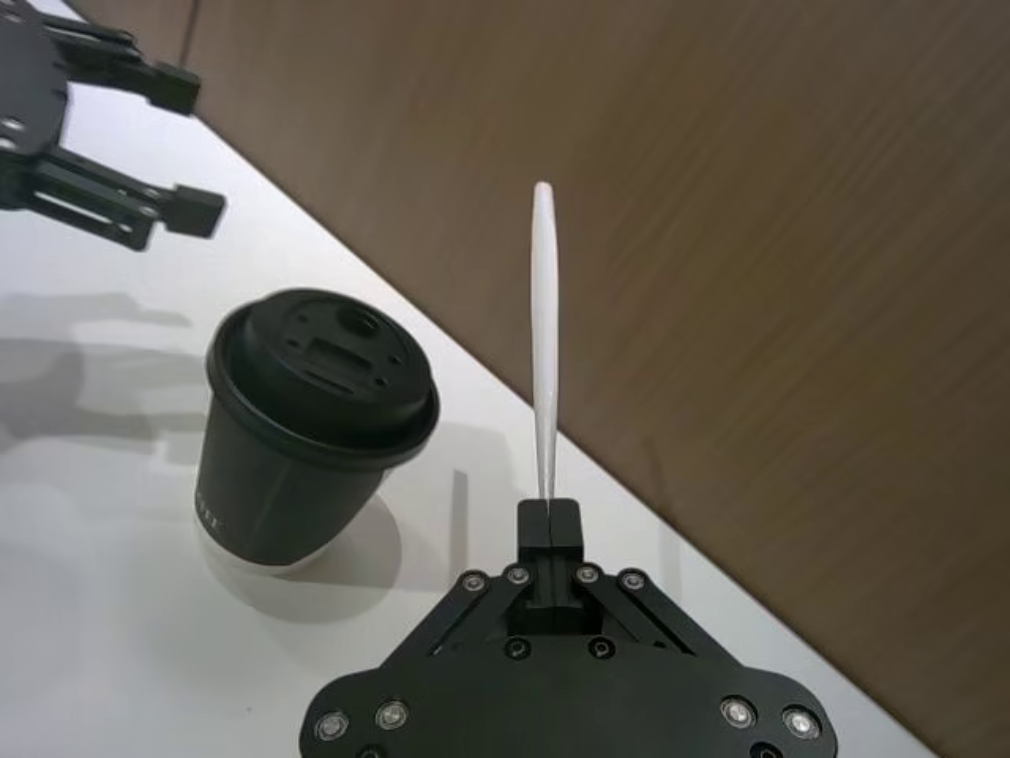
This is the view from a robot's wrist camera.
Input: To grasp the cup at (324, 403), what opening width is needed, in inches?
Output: around 4.5 inches
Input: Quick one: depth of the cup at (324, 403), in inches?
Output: around 8.4 inches
